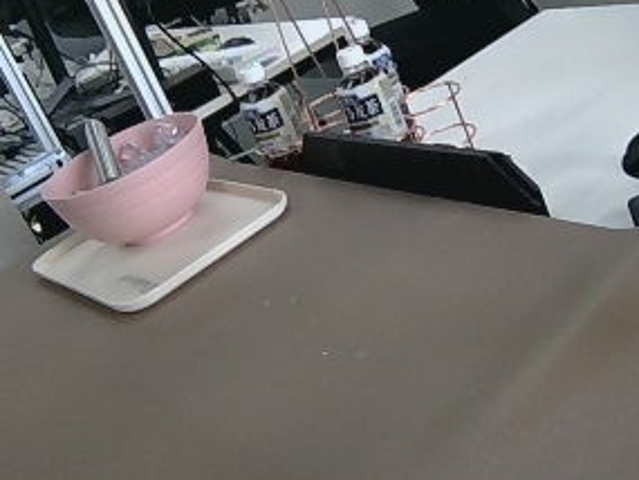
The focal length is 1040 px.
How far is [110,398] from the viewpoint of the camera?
903mm

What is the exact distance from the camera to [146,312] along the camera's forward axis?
103.1cm

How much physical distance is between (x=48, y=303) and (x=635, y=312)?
70.1cm

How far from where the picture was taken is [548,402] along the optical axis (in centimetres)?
64.4

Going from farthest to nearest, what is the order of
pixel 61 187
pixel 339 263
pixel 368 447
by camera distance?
pixel 61 187 > pixel 339 263 > pixel 368 447

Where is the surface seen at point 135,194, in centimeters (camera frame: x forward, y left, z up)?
(113.1, 19.7, 5.0)

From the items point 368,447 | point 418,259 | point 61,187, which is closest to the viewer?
point 368,447

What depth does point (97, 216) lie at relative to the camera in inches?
45.21

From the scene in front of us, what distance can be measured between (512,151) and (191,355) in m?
0.542

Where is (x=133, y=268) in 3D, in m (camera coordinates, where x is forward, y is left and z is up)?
(1.141, 0.200, -0.029)

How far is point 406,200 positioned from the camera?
101.1cm

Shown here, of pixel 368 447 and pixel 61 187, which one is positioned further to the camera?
pixel 61 187

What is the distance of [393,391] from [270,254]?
331mm

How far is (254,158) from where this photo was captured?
1321mm

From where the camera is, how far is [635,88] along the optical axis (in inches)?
50.13

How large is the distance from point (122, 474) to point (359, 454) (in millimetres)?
204

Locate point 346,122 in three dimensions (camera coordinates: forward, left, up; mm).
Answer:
(1164, -30, 133)

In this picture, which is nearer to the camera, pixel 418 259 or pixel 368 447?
pixel 368 447

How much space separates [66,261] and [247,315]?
15.46 inches

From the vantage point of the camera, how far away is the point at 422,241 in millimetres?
918

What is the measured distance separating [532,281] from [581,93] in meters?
0.637

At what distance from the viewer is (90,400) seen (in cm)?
91.4
